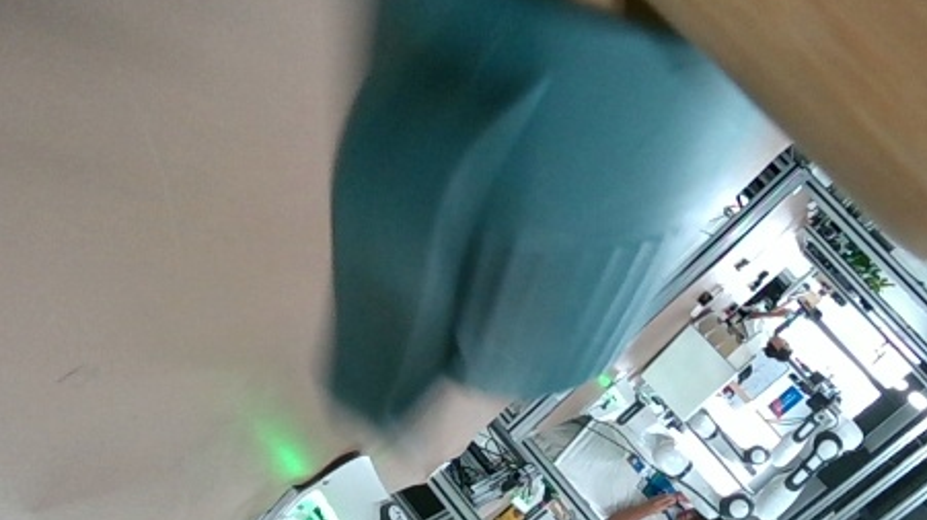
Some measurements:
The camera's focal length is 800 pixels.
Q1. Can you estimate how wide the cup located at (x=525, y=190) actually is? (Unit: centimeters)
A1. Probably around 6 centimeters.

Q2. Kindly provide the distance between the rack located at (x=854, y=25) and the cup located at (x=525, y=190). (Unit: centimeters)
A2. Close to 5 centimeters.

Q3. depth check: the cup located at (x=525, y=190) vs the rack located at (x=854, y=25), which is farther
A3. It would be the cup.

